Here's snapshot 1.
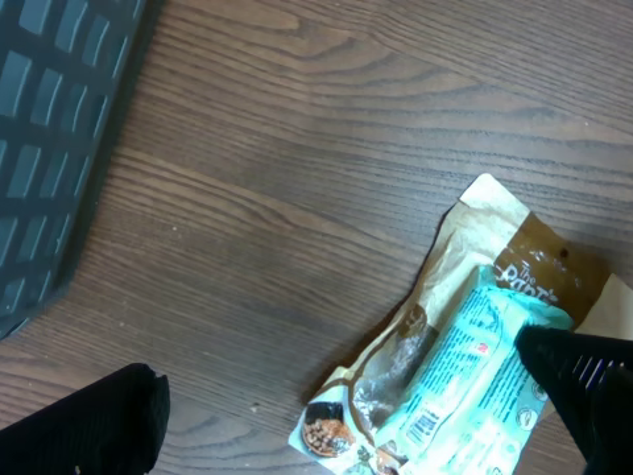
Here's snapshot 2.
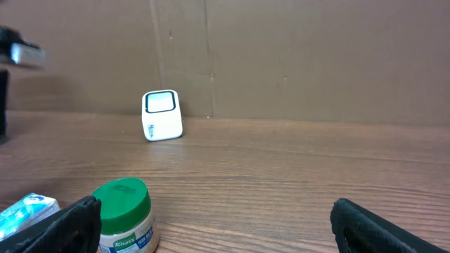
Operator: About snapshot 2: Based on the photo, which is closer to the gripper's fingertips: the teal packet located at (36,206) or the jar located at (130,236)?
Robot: jar
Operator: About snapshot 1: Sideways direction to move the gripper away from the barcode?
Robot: left
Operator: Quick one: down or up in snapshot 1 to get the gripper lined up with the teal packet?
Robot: down
